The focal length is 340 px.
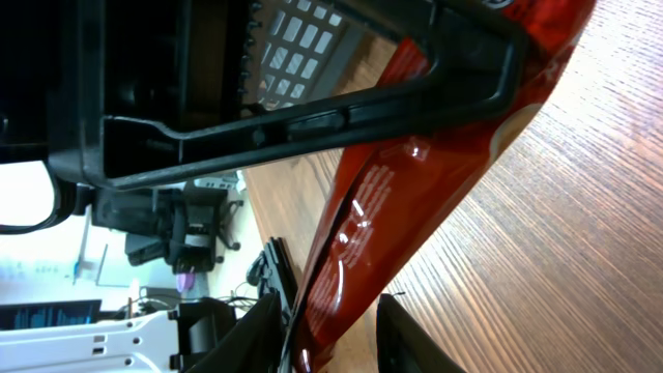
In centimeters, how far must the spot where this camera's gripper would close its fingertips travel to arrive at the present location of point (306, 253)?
37.5

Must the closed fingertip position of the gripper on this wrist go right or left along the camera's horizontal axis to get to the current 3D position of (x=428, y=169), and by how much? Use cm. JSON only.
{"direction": "right", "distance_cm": 1.9}

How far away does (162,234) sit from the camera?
2.65 m

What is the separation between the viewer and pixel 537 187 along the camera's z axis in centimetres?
23.7

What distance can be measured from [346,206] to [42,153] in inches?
2.32

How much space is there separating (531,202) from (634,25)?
123 mm

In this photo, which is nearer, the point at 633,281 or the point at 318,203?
the point at 633,281

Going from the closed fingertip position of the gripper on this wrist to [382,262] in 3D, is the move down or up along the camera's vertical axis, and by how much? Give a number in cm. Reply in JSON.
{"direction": "up", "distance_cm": 1.9}

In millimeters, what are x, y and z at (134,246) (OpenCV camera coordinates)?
(-1566, 488, 2693)

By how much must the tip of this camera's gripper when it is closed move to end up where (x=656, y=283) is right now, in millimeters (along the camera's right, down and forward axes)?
(179, 18, 87)

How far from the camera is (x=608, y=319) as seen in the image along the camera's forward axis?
196mm

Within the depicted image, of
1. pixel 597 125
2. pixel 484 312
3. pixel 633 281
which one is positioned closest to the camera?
pixel 633 281

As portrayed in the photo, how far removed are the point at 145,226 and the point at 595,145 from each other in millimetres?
2859

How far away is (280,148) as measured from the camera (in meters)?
0.06

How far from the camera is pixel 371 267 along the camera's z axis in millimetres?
70

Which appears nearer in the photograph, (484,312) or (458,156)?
(458,156)

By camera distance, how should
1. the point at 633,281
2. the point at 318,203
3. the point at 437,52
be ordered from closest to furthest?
the point at 437,52 < the point at 633,281 < the point at 318,203

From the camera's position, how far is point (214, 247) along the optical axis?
2936 millimetres

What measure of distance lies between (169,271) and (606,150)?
3.45 meters

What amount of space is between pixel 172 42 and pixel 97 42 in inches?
0.47

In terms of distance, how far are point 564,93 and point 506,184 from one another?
0.240 feet

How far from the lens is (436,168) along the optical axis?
0.06 meters

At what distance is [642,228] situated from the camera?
0.620 ft

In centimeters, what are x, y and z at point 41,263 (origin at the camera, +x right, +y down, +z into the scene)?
(-246.8, 67.3, 286.7)

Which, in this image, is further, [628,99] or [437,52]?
[628,99]

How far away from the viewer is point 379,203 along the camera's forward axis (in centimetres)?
6.7

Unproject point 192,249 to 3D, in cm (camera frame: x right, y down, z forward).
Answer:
(-115.1, 53.8, 283.5)
